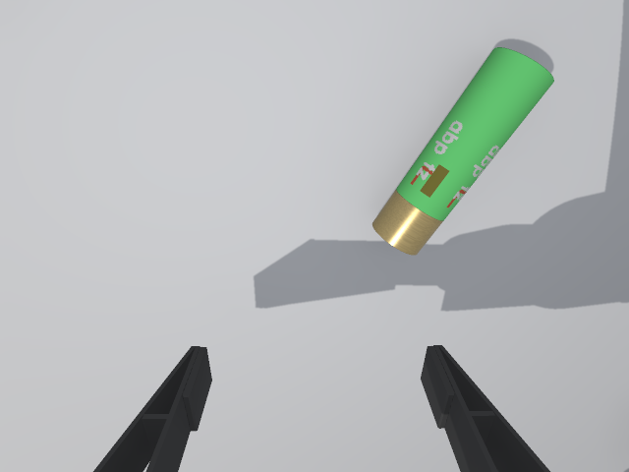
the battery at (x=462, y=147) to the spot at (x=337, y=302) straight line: 8.7 cm
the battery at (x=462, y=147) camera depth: 11.1 cm
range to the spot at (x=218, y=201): 14.1 cm
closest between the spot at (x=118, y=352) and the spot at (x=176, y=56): the spot at (x=176, y=56)
